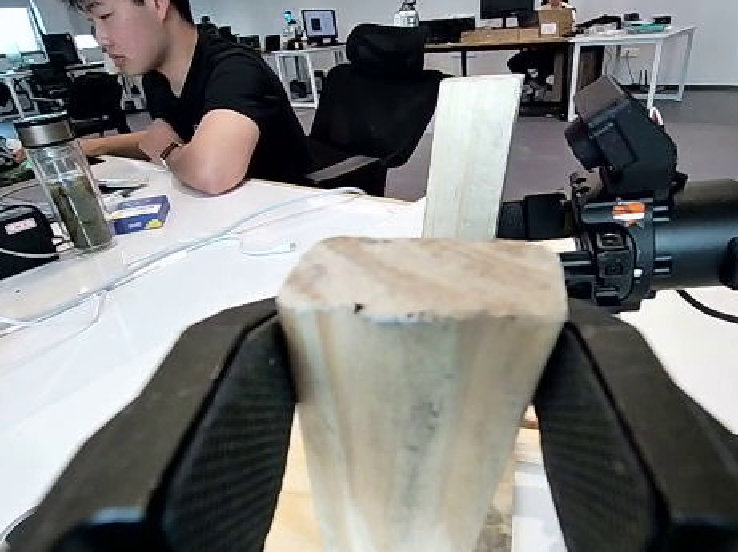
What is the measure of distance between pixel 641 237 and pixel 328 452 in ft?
0.566

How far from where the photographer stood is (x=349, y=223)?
663 millimetres

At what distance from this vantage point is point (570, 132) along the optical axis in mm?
198

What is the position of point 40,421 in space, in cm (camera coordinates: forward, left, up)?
(38.2, 24.2, -10.8)

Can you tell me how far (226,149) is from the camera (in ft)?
2.831

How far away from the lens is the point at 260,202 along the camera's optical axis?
30.96 inches

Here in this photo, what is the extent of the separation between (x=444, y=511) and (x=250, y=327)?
0.054 m

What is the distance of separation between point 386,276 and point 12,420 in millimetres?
425

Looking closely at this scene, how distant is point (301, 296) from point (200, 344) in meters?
0.016

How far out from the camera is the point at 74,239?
66.5 cm

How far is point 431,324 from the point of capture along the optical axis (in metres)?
0.070

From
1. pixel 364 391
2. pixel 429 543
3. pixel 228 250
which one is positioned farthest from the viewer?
pixel 228 250

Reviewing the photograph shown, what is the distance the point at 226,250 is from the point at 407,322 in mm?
590

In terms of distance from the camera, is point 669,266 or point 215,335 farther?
point 669,266

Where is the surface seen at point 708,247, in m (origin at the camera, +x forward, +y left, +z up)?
(0.201, -0.148, 0.013)

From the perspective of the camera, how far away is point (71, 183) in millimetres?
639

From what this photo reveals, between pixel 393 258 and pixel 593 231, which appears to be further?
pixel 593 231

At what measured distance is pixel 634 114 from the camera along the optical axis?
0.175 m

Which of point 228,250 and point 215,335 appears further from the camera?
point 228,250

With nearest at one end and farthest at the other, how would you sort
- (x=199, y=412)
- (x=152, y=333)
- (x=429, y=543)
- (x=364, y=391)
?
1. (x=199, y=412)
2. (x=364, y=391)
3. (x=429, y=543)
4. (x=152, y=333)

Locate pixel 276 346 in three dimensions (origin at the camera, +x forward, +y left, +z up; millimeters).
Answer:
(80, 15, -11)

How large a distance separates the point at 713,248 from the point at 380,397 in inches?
7.65

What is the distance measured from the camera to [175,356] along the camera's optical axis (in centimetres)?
7.0
